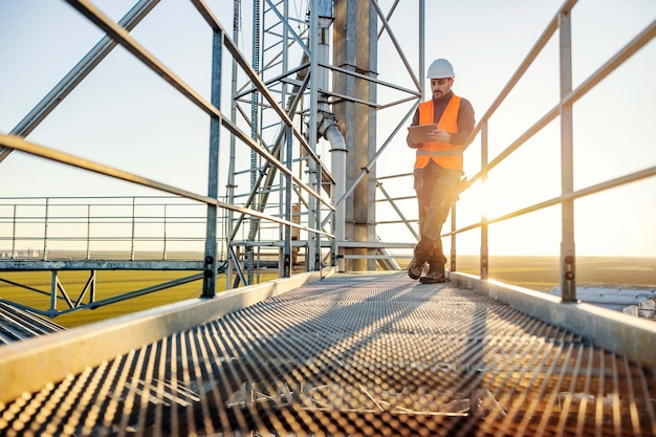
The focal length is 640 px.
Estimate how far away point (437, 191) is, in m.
4.75
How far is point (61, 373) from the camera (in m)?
1.95
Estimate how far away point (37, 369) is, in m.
1.87
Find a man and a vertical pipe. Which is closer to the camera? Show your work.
Man: pixel (438, 168), depth ≈ 474.6 cm
Vertical pipe: pixel (567, 162), depth ≈ 273.7 cm
Comparison: 273.7 < 474.6
Answer: vertical pipe
